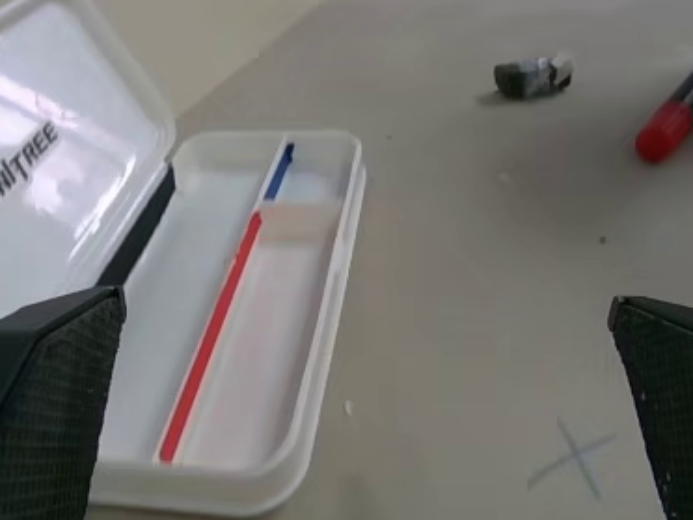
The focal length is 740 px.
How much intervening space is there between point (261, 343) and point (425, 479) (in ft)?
0.244

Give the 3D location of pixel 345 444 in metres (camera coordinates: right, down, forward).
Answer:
(0.000, 0.054, 0.213)

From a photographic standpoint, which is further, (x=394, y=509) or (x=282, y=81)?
(x=282, y=81)

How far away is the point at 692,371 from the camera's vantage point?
85mm

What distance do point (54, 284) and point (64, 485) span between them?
173mm

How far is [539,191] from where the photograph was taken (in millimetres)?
321

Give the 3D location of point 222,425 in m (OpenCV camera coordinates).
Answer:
(-0.037, 0.050, 0.218)

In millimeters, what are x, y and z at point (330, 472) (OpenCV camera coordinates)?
(-5, 60, 205)

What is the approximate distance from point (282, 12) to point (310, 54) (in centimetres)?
9.0

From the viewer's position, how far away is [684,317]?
8.9 centimetres

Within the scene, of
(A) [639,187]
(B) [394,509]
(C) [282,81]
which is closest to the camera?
(B) [394,509]

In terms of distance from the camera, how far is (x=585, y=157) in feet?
1.124

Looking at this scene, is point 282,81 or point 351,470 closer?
point 351,470

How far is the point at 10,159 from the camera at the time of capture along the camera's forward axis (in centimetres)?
23.4

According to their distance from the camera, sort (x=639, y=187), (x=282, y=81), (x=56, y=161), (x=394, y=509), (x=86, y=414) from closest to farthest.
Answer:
(x=86, y=414) → (x=394, y=509) → (x=56, y=161) → (x=639, y=187) → (x=282, y=81)

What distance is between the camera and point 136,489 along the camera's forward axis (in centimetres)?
19.0

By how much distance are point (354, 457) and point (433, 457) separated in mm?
22

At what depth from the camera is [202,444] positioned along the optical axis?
213 mm

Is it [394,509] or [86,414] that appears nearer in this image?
[86,414]

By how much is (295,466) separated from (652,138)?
23.1 cm

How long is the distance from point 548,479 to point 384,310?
0.276ft

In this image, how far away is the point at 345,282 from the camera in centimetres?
27.1

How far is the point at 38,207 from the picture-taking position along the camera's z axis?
0.239 m
